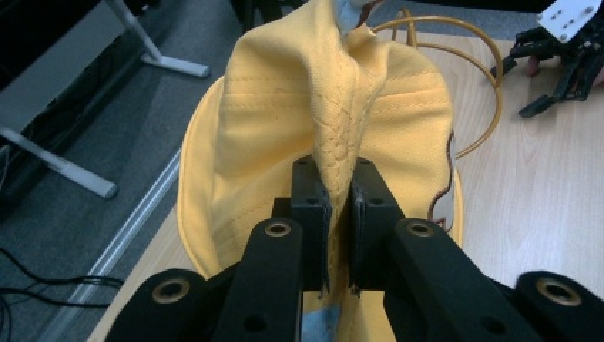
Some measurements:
| distance camera to the surface at (39, 272) | 123.8 cm |
| estimated depth of the surface at (557, 43) | 41.7 cm |
| the surface at (507, 328) vs the yellow cap at (335, 128) nearer camera | the surface at (507, 328) |
| depth to the surface at (202, 16) | 194.1 cm |
| 3D dist the surface at (507, 328) to the yellow cap at (335, 128) | 5.9 cm |
| deeper object, the surface at (254, 116) vs the surface at (99, 228) | the surface at (99, 228) |
| spatial distance the surface at (202, 16) to the surface at (557, 43) | 197.9 cm |
| distance from the surface at (254, 116) to the surface at (39, 272) | 158.0 cm |
